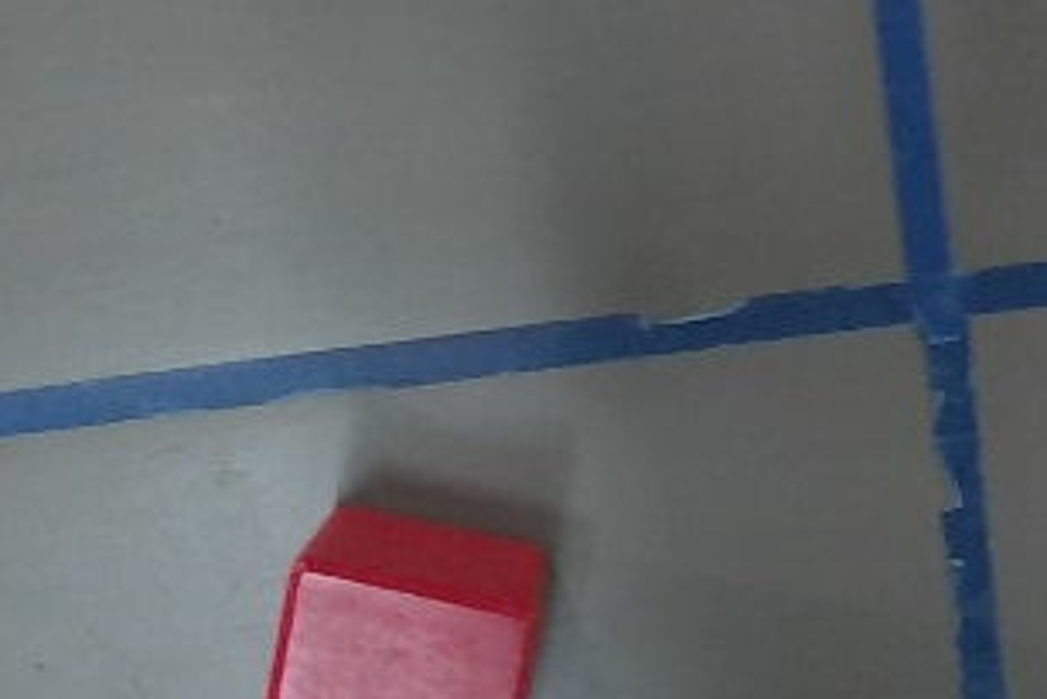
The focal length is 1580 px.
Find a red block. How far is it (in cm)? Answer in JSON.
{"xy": [407, 652], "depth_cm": 29.0}
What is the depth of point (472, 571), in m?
0.307
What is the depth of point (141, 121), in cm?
32.4
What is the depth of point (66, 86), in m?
0.323
